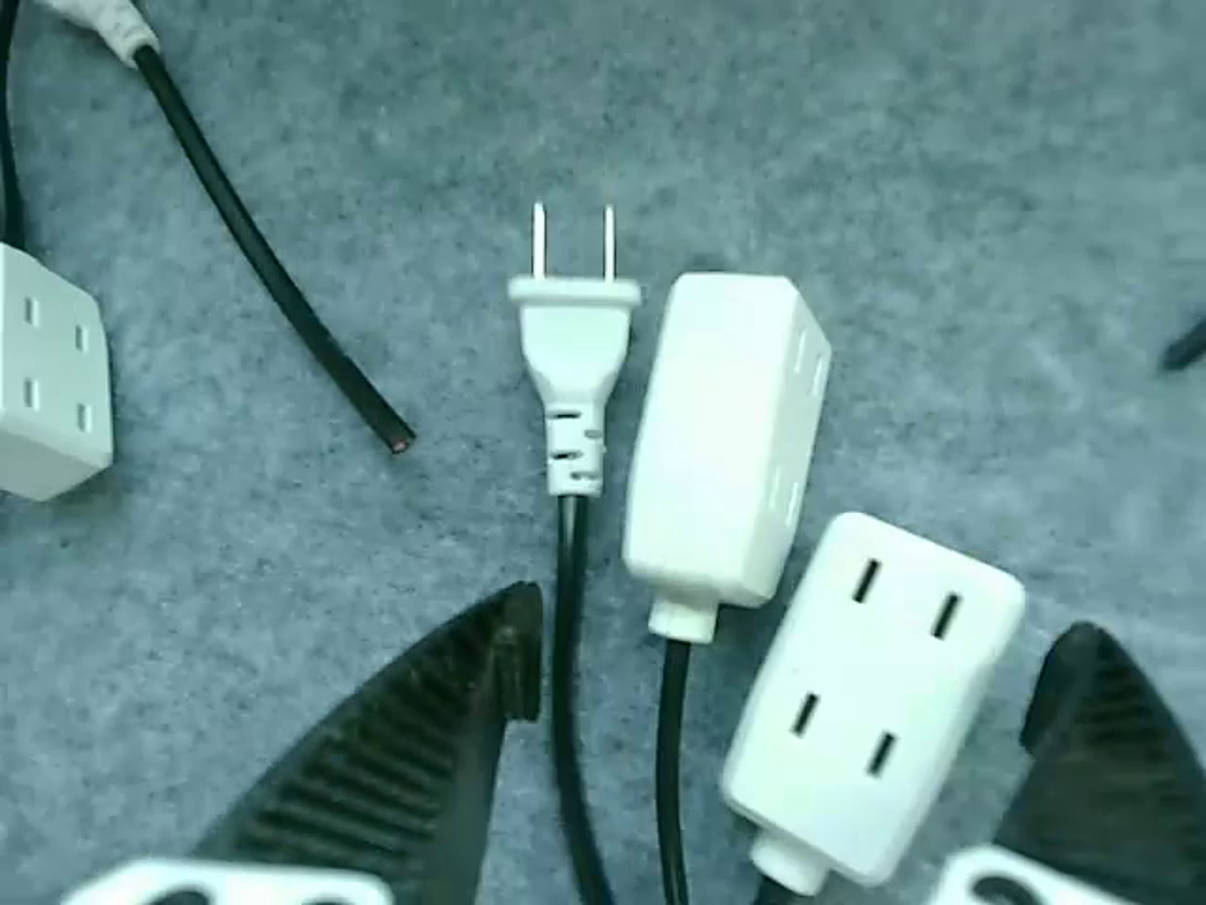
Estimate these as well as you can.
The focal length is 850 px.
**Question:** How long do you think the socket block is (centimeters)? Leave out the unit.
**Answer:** 5.8

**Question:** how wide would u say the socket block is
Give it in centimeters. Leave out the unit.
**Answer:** 2.8

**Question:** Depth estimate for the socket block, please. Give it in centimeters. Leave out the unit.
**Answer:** 12.9

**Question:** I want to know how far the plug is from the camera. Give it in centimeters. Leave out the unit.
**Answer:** 15.2

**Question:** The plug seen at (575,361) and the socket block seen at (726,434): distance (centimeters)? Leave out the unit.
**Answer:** 3.6

